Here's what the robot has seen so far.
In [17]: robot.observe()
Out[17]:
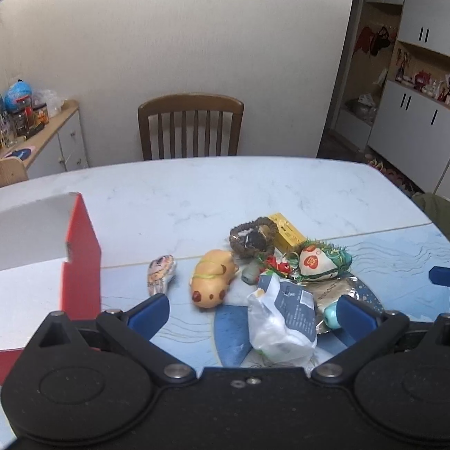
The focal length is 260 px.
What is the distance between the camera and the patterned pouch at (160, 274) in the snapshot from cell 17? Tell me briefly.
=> The depth is 11.7 inches.
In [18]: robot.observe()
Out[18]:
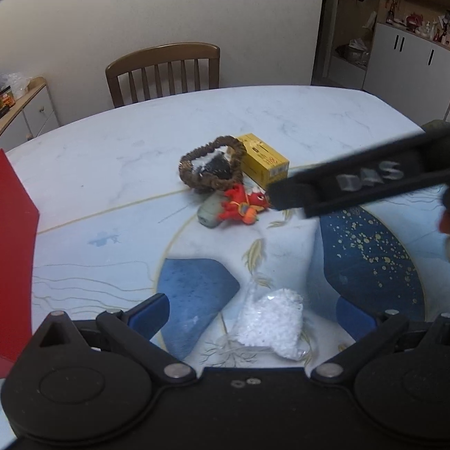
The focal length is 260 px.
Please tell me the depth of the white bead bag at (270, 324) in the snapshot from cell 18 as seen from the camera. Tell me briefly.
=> 6.6 inches.
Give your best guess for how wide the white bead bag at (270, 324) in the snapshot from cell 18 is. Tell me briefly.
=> roughly 1.7 inches
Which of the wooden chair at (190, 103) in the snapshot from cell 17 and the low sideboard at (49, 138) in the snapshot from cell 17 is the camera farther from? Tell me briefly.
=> My answer is the wooden chair.
